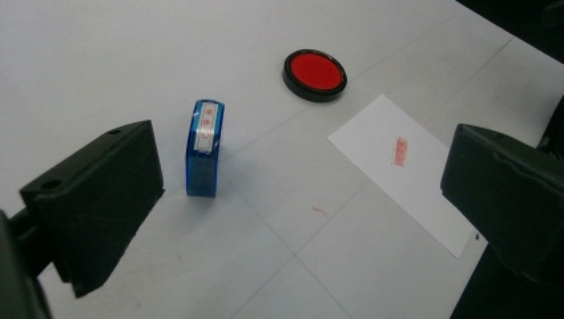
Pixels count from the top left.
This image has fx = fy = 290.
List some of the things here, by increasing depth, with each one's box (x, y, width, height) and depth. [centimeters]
1. white paper: [329, 96, 145, 162]; 27.9 cm
2. red ink pad: [283, 49, 64, 53]; 29.7 cm

